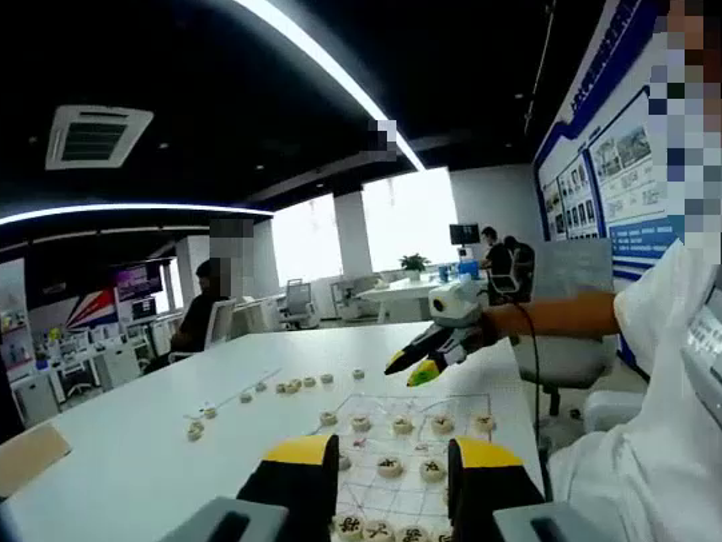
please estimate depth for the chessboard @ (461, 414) approximately 0.34 m
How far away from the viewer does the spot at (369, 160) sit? approximately 4.39 m
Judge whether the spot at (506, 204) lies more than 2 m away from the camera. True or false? true
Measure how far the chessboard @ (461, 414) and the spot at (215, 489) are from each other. approximately 0.35 m
